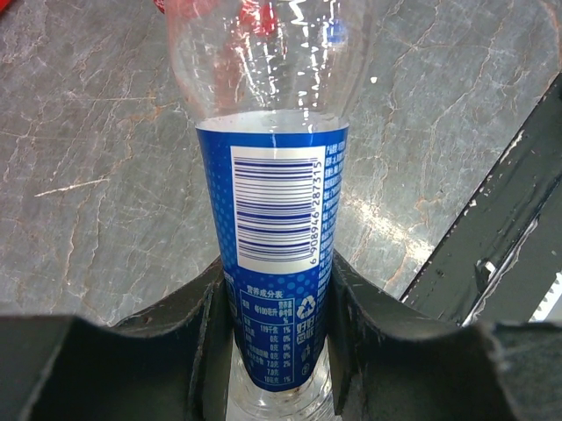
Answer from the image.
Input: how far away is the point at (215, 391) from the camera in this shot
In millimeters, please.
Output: 87 millimeters, roughly.
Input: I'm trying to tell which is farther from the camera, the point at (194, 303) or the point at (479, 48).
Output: The point at (479, 48), it's more distant.
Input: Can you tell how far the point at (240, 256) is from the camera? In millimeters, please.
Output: The camera is 94 millimeters from the point at (240, 256).
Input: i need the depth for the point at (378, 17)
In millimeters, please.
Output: 349 millimeters, roughly.
